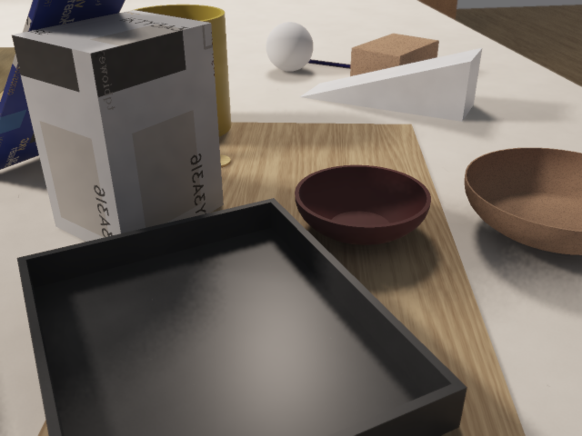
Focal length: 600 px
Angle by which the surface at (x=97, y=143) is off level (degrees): 90
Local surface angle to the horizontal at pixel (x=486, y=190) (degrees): 38
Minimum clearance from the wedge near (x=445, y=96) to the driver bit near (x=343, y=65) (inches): 3
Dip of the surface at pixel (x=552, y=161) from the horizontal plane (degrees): 73
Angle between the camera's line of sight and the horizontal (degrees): 30
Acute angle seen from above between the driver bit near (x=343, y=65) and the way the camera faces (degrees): 62
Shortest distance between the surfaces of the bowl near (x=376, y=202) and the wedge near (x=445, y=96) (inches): 8
